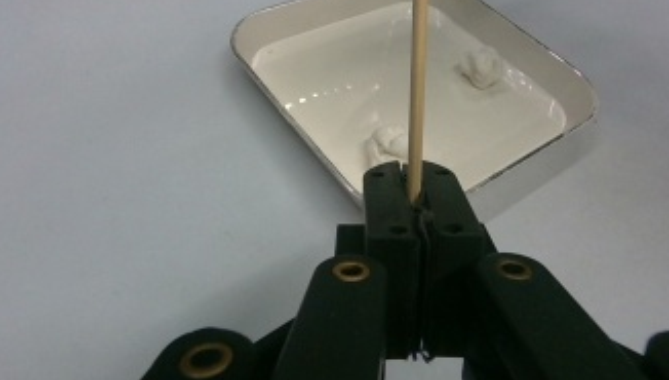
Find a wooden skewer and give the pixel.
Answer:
(419, 62)

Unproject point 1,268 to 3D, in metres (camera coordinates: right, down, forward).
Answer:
(-0.120, 0.028, 0.169)

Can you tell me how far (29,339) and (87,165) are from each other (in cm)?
7.5

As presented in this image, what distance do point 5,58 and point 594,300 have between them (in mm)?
299

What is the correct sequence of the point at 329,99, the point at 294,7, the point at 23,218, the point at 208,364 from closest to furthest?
the point at 208,364 < the point at 23,218 < the point at 329,99 < the point at 294,7

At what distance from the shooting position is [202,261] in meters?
0.17

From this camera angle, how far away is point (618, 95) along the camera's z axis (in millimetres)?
247

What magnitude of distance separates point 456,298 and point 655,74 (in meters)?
0.27

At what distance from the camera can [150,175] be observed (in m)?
0.20

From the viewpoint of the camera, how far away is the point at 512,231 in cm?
18.9

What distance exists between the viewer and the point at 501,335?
6.2cm

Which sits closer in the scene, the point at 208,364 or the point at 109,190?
the point at 208,364

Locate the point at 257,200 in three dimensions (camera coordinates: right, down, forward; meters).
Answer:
(-0.032, 0.004, 0.192)

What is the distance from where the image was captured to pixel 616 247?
0.614ft

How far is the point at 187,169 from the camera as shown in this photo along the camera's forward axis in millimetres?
200

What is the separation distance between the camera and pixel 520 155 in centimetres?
21.4

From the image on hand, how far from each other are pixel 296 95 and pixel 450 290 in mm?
170

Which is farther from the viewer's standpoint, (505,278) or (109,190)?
(109,190)
